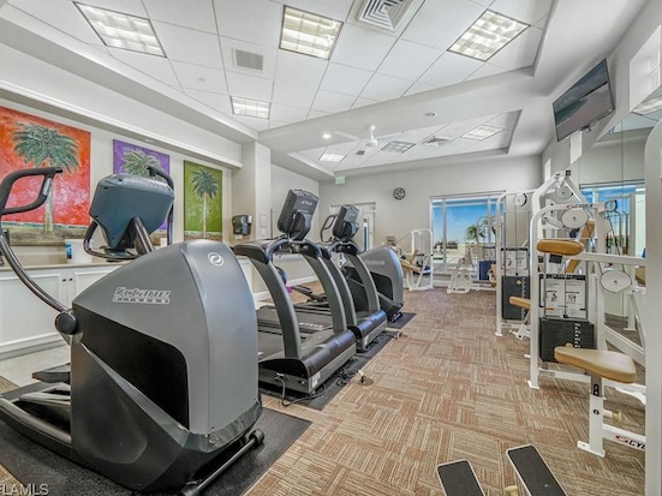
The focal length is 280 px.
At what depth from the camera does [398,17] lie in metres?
2.85

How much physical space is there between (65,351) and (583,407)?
4.84 meters

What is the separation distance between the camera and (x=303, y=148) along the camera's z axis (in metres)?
6.51

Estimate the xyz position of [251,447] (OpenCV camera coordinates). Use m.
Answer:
(-0.42, 1.09, 1.58)

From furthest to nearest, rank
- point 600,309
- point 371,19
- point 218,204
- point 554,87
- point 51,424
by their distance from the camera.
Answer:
point 218,204 → point 554,87 → point 371,19 → point 600,309 → point 51,424

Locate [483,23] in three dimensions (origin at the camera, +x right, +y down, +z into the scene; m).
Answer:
(1.63, -2.38, 2.89)

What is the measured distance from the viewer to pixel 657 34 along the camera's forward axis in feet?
7.42

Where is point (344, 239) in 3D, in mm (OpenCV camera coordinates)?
(186, -103, 3480)

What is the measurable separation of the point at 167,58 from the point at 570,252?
470 centimetres

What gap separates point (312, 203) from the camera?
2.43 metres

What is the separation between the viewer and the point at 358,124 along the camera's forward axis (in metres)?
5.13

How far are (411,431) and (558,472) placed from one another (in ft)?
2.39

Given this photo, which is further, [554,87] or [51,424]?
[554,87]

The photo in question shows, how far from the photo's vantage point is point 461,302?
5443mm

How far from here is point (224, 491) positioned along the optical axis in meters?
1.32

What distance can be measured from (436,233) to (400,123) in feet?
14.3

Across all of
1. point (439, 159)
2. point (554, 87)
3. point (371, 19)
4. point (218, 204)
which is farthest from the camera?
point (439, 159)

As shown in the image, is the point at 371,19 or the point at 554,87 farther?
the point at 554,87

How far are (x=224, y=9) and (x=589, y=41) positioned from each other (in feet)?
12.6

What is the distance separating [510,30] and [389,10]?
137 cm

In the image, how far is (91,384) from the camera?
4.39ft

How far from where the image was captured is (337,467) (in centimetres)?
143

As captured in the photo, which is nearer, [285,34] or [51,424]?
[51,424]
